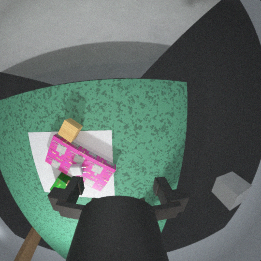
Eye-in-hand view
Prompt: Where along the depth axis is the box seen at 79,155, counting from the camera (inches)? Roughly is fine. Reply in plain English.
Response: Measured from the camera, the box seen at 79,155 is 15 inches away.

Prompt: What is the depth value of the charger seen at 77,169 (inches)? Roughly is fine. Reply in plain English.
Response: The depth of the charger seen at 77,169 is 14 inches.

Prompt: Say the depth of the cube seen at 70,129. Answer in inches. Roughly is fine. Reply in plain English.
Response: The depth of the cube seen at 70,129 is 13 inches.

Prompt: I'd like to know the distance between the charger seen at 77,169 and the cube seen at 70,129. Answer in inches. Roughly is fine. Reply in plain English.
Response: Going straight from the charger seen at 77,169 to the cube seen at 70,129 covers 5 inches.

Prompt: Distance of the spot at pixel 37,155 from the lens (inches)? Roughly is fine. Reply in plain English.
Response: The camera sees the spot at pixel 37,155 at a depth of 15 inches.

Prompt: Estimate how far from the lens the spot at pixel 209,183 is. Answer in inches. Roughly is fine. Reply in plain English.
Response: The camera sees the spot at pixel 209,183 at a depth of 71 inches.

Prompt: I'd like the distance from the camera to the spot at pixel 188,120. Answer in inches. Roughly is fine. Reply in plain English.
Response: The spot at pixel 188,120 is at a depth of 57 inches.

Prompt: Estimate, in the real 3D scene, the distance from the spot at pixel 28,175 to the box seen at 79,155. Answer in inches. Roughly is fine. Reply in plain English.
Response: distance from the spot at pixel 28,175 to the box seen at 79,155 is roughly 14 inches

